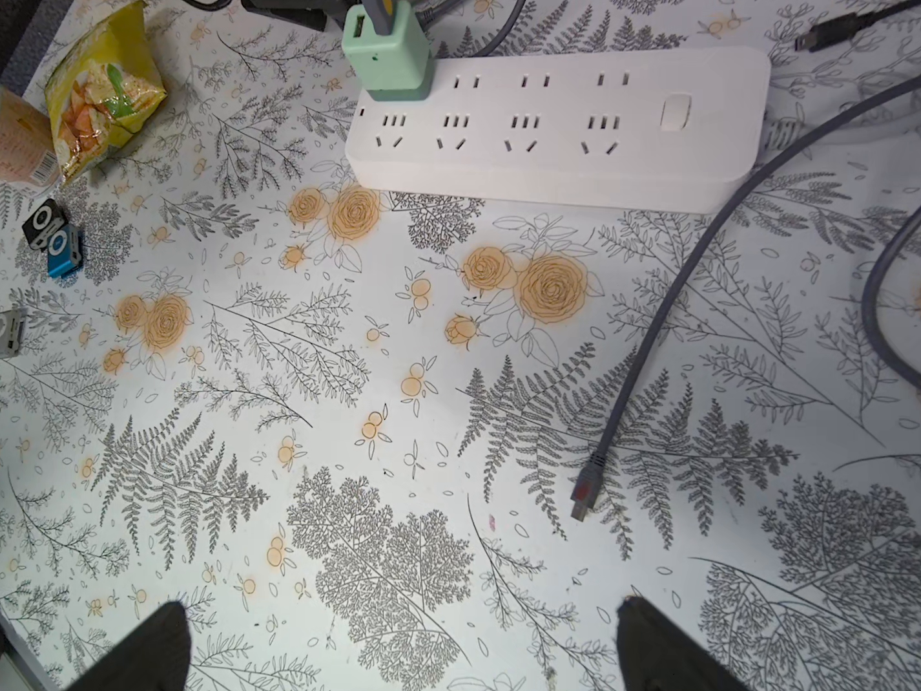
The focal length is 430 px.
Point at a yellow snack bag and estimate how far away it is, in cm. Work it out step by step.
Pixel: (106, 89)
Edge pixels: (74, 44), (132, 133)
Size in pixels = √((132 - 74)² + (133 - 44)²) = 106 px
True size ≈ 9.0 cm
Distance from the camera = focal length × true size / size in pixels = 430 × 9.0 / 106 = 36.5 cm
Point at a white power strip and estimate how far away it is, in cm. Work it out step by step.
Pixel: (631, 129)
Edge pixels: (351, 129), (760, 129)
Size in pixels = 760 - 351 = 409 px
True size ≈ 22.5 cm
Distance from the camera = focal length × true size / size in pixels = 430 × 22.5 / 409 = 23.7 cm
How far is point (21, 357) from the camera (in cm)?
39.5
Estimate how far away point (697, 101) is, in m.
0.222
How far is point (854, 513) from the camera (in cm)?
19.2
